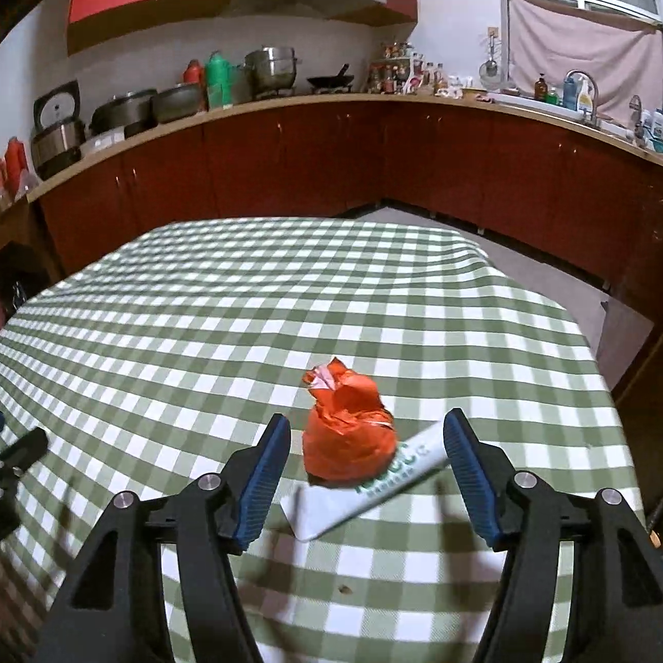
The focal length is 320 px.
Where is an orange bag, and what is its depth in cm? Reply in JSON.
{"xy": [348, 439], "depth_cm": 12.1}
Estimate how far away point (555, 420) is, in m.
0.15
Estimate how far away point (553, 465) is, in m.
0.13
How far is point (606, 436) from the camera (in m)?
0.14
